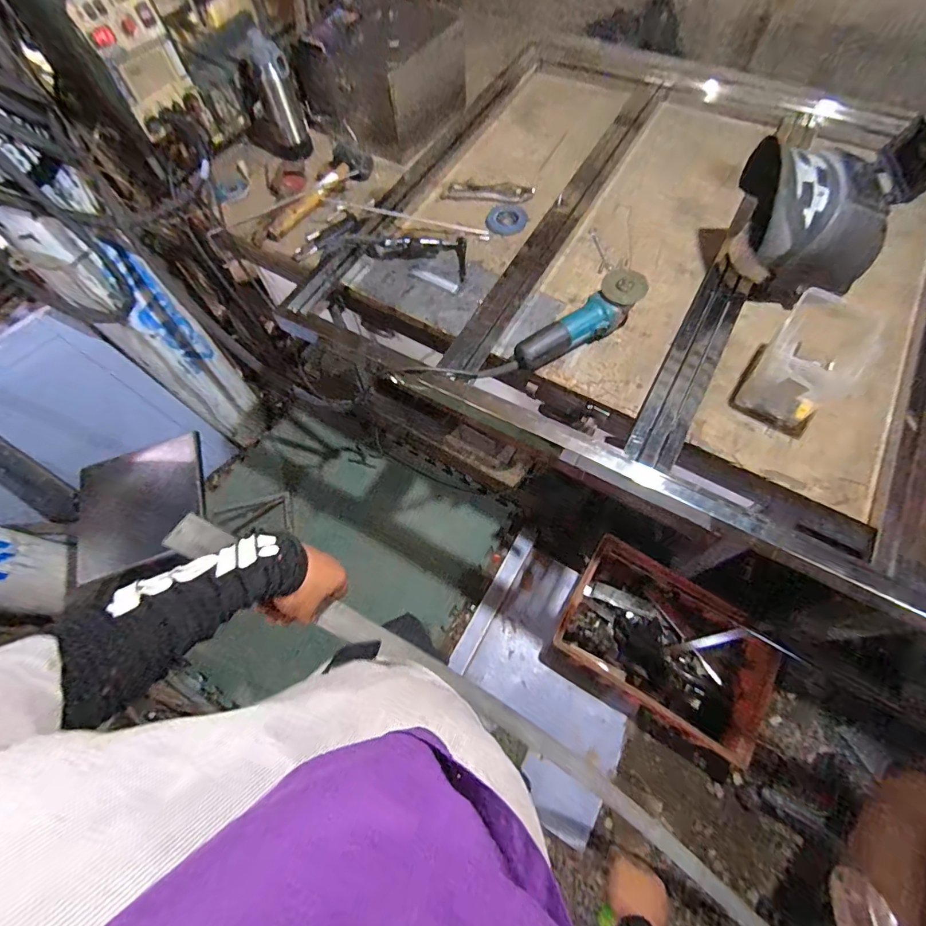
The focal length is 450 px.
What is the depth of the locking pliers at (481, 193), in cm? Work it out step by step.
Edge pixels: (443, 190), (534, 194)
Physical size across the view ≈ 23.0 cm
Size in the image = √((534 − 443)² + (194 − 190)²) = 91 px
Depth = focal length × physical size / size in the image = 450 × 23.0 / 91 = 113.7 cm
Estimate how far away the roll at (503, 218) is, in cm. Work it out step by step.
Edge pixels: (485, 220), (528, 220)
Physical size across the view ≈ 10.4 cm
Size in the image = 528 − 485 = 43 px
Depth = focal length × physical size / size in the image = 450 × 10.4 / 43 = 108.8 cm
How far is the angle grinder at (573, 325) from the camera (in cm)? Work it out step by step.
Edge pixels: (524, 370), (644, 276)
Physical size across the view ≈ 30.4 cm
Size in the image = √((644 − 524)² + (370 − 276)²) = 152 px
Depth = focal length × physical size / size in the image = 450 × 30.4 / 152 = 90.0 cm
